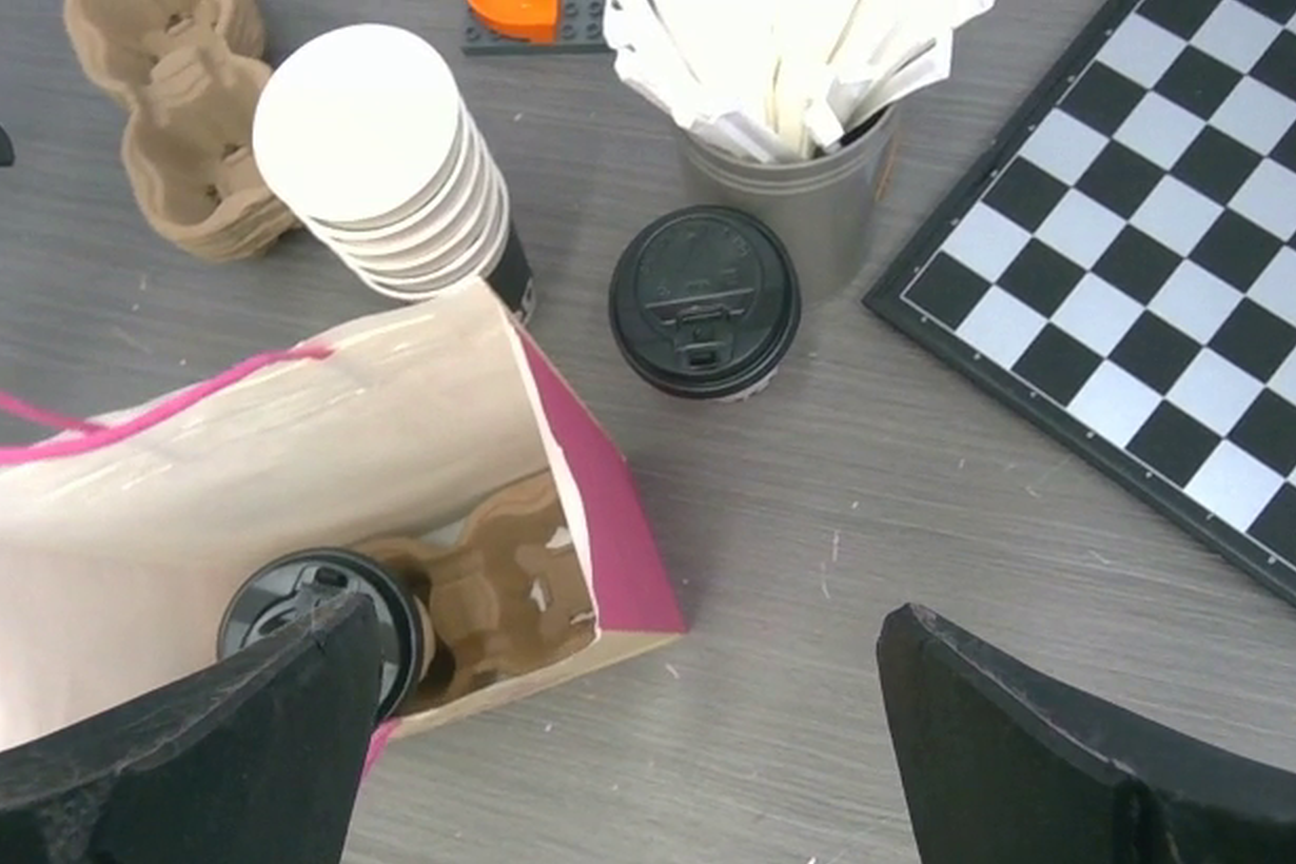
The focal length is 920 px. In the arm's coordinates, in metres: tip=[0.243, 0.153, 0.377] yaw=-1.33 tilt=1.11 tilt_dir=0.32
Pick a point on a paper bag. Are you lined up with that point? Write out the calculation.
Paper bag: at (57, 576)
Spot straight below the gripper: (738, 693)
Gap right in the image ≈ -0.237 m
Gap up in the image ≈ 0.034 m
Image right, in the arm's axes = (cos(yaw), sin(yaw)) = (cos(-1.33), sin(-1.33)) = (0.238, -0.971)
Image up, in the arm's axes = (-sin(yaw), cos(yaw)) = (0.971, 0.238)
Move = gap right × image right + gap up × image up = -0.237 × (0.238, -0.971) + 0.034 × (0.971, 0.238) = (-0.023, 0.238) m
Goal = tip + move = (0.243, 0.153) + (-0.023, 0.238) = (0.220, 0.391) m
Length of the move = √((-0.023)² + 0.238²) = 0.239 m
Lined up (within 0.02 m)? 0.239 ≥ 0.02, so no
